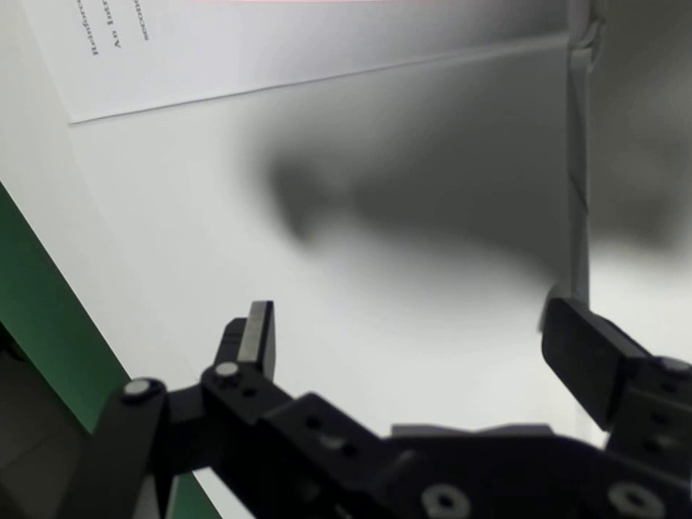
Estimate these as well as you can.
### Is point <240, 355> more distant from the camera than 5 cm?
Yes.

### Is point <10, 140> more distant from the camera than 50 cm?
No.

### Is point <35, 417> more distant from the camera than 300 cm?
No.

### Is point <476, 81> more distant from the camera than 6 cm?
Yes.

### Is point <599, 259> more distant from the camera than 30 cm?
No.

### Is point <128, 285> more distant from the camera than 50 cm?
No.

